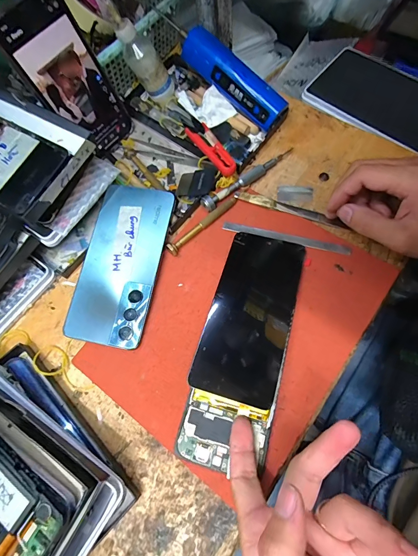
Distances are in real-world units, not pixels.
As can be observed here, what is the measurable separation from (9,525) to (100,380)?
0.379 feet

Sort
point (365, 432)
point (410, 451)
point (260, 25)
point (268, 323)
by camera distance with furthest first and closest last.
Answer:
1. point (268, 323)
2. point (260, 25)
3. point (365, 432)
4. point (410, 451)

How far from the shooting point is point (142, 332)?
0.311 m

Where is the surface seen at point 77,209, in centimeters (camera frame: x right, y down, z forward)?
(-12.7, -6.7, 31.9)

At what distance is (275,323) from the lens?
3.501 ft

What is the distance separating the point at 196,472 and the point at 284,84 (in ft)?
1.704

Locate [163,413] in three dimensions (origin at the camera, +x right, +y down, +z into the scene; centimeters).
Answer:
(-3.9, 11.9, 28.7)

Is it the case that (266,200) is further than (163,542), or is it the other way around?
(266,200)

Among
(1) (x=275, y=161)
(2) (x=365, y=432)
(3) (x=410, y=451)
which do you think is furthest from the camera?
(2) (x=365, y=432)

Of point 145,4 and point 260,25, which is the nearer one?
point 145,4

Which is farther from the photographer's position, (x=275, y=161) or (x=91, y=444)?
(x=275, y=161)

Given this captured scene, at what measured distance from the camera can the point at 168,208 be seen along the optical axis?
0.338m

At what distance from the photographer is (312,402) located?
281 millimetres

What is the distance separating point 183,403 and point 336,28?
63.2cm

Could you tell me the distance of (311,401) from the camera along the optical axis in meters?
0.281

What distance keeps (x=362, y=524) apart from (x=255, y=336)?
1.223m

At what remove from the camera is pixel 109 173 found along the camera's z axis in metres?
0.331

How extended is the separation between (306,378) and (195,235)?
176 millimetres

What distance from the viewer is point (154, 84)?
377mm

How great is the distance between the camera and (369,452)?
408 mm

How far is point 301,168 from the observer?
36.8 centimetres

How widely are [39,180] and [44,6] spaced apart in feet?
0.497

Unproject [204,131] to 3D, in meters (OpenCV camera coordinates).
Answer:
(-0.006, -0.168, 0.376)
